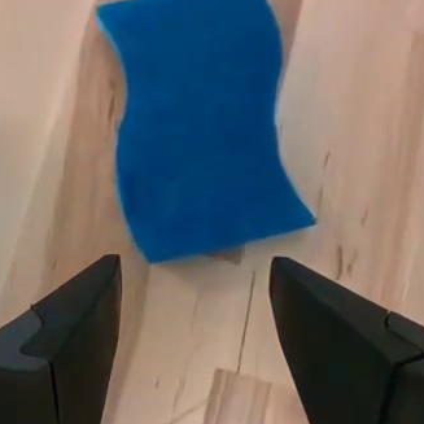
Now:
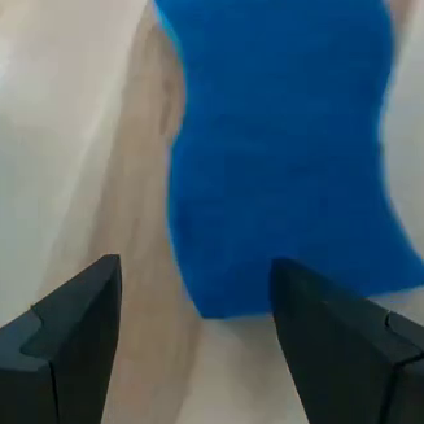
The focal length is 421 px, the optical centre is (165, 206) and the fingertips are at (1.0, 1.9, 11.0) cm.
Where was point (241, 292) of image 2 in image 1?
[177, 239]
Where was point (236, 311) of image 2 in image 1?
[175, 255]
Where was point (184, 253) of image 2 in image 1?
[132, 214]
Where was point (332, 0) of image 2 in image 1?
[237, 12]
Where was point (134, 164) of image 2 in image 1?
[87, 146]
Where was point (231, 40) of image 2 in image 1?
[161, 46]
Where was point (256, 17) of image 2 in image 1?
[179, 27]
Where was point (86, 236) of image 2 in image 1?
[52, 207]
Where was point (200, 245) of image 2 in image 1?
[144, 205]
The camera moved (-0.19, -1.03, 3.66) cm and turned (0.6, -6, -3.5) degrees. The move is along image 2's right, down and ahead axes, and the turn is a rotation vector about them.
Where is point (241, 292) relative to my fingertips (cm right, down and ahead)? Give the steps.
Match in image 1: (177, 239)
Lens distortion: small
Corrected for the turn = (177, 239) rotated by (-0.6, 6, 3.5) degrees = (219, 246)
Disparity in y = 246 - 292 = -46 px
Pixels from centre = 246 - 206 = 40 px
Depth = (focal length × move down - pixels from centre × move ahead) / disparity = (421 × (-1.03) - 40 × 3.66) / (-46) = (-433.63 - 146.4) / (-46) = -580.03 / (-46) = 12.6 cm
Right of the camera = (x - centre x) × depth / focal length = (241 - 165) × 12.6 / 421 = 2.3 cm
Down from the camera = (y - centre y) × depth / focal length = (292 - 206) × 12.6 / 421 = 2.6 cm
Offset = (right, down, depth) - fingertips = (2.3, 2.6, 12.6) - (1.0, 1.9, 11.0) = (1.3, 0.7, 1.6) cm
Between the fingers? maybe
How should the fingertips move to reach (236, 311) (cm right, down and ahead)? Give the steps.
Match in image 1: (175, 255)
Lens distortion: small
Corrected for the turn = (175, 255) rotated by (-0.6, 6, 3.5) degrees = (216, 262)
Disparity in y = 262 - 311 = -49 px
Pixels from centre = 262 - 206 = 56 px
Depth = (focal length × move down - pixels from centre × move ahead) / disparity = (421 × (-1.03) - 56 × 3.66) / (-49) = (-433.63 - 204.96) / (-49) = -638.59 / (-49) = 13.0 cm
Right of the camera = (x - centre x) × depth / focal length = (236 - 165) × 13.0 / 421 = 2.2 cm
Down from the camera = (y - centre y) × depth / focal length = (311 - 206) × 13.0 / 421 = 3.2 cm
Offset = (right, down, depth) - fingertips = (2.2, 3.2, 13.0) - (1.0, 1.9, 11.0) = (1.2, 1.3, 2.0) cm
Between the fingers? no
